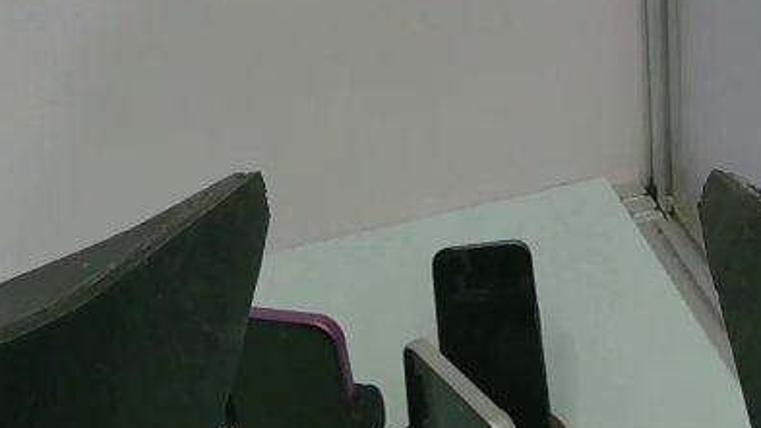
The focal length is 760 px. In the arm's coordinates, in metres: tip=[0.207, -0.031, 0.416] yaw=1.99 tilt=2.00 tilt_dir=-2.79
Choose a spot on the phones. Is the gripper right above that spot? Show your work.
Phones: at (488, 332)
Going straight down, the gripper lands: below the image
Offset right in the image ≈ -0.041 m
Offset up in the image ≈ 0.265 m
Image right, in the arm's axes = (cos(yaw), sin(yaw)) = (cos(1.99), sin(1.99)) = (-0.407, 0.913)
Image up, in the arm's axes = (-sin(yaw), cos(yaw)) = (-0.913, -0.407)
Move = offset right · image right + offset up · image up = -0.041 · (-0.407, 0.913) + 0.265 · (-0.913, -0.407) = (-0.225, -0.145) m
Target = tip + move = (0.207, -0.031) + (-0.225, -0.145) = (-0.018, -0.176) m
Length of the move = √((-0.225)² + (-0.145)²) = 0.268 m
Lined up (within 0.02 m)? 0.268 ≥ 0.02, so no
